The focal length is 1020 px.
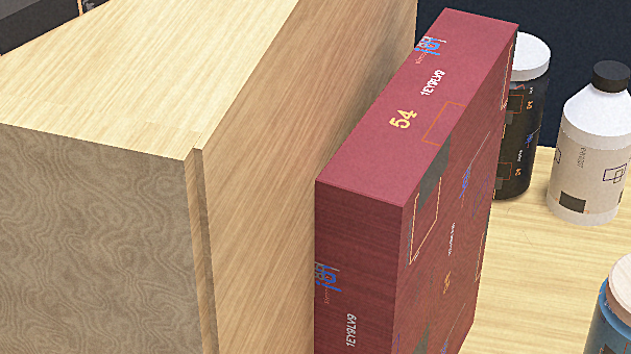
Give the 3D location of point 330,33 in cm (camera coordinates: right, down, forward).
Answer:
(0.7, -7.3, 51.7)

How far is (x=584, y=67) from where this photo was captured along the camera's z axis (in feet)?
4.25

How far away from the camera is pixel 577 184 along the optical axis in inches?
36.08

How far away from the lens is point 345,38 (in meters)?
0.55

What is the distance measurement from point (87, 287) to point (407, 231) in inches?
7.63

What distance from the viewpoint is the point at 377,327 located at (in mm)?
594

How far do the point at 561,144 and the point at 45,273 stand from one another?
1.941 feet

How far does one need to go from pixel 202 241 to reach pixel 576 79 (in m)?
1.00

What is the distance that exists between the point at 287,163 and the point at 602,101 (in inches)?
18.41

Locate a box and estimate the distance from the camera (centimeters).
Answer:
(408, 231), 55.5 centimeters

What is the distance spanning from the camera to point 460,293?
2.476ft

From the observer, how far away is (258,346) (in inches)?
19.74

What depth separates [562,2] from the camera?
1.25m

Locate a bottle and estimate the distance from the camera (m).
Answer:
(595, 148), 0.886 m

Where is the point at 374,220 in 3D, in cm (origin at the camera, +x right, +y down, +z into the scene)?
(3.2, 2.3, 54.3)

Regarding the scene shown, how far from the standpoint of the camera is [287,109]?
0.47 meters
